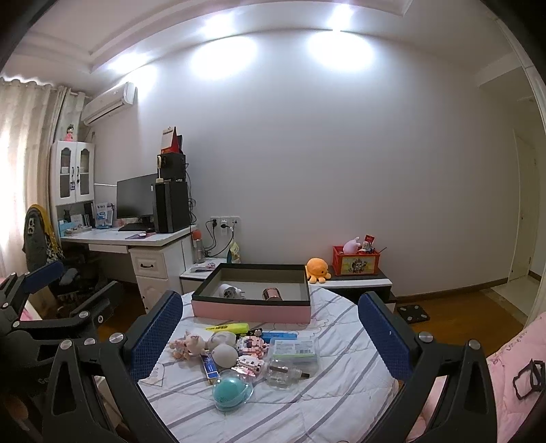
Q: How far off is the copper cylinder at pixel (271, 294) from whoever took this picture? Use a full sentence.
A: By my estimate, the copper cylinder at pixel (271, 294) is 49 cm from the camera.
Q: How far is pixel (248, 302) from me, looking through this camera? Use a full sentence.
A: Along the camera's viewing axis, pixel (248, 302) is 44 cm out.
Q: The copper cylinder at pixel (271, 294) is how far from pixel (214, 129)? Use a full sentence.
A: Pixel (214, 129) and the copper cylinder at pixel (271, 294) sit about 149 cm from each other.
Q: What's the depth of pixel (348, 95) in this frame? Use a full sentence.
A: The camera is separated from pixel (348, 95) by 133 cm.
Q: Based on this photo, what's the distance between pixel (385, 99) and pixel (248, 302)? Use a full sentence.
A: Pixel (385, 99) and pixel (248, 302) are 183 cm apart.
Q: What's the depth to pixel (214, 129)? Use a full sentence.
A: In this image, the depth of pixel (214, 129) is roughly 152 cm.
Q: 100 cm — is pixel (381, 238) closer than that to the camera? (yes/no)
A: no
